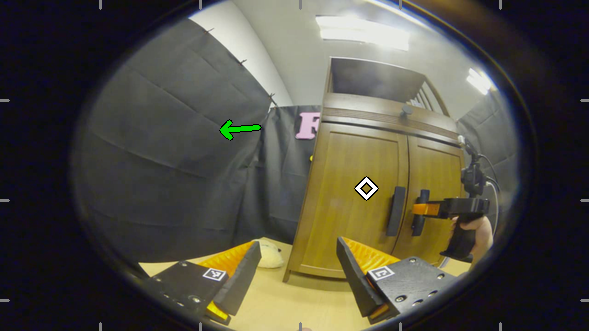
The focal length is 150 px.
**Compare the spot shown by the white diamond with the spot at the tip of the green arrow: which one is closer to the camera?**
The spot shown by the white diamond, I think.

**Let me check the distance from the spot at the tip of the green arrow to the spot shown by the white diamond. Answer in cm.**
I get 100.0 cm.

